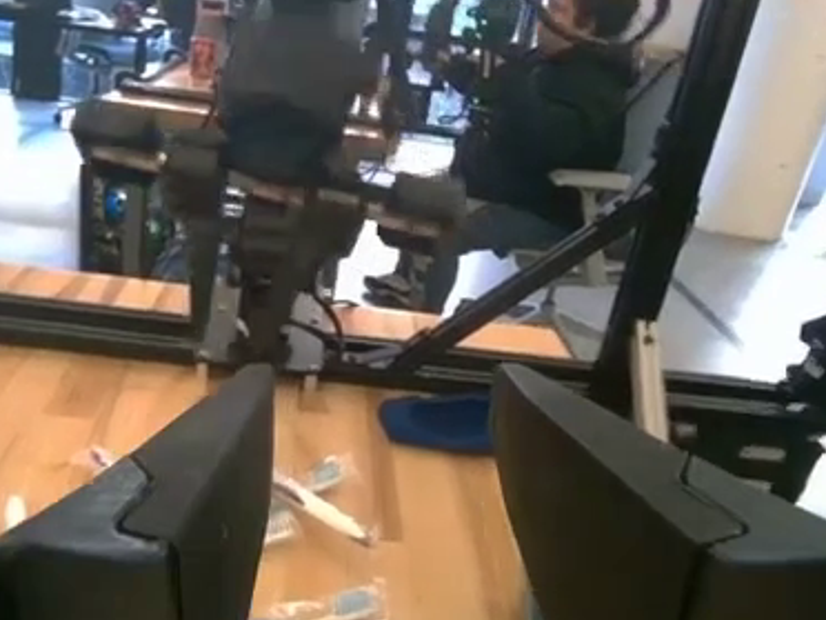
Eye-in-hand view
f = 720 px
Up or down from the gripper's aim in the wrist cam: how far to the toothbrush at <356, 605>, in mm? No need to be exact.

313 millimeters down

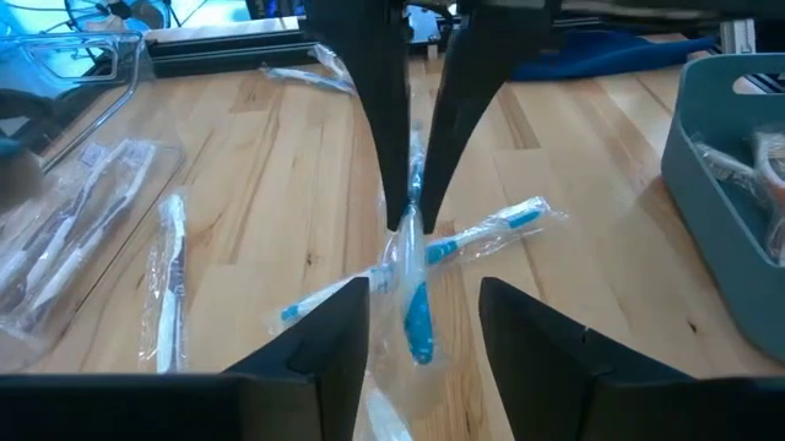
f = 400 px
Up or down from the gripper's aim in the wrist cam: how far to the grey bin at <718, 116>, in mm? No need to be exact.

31 millimeters up

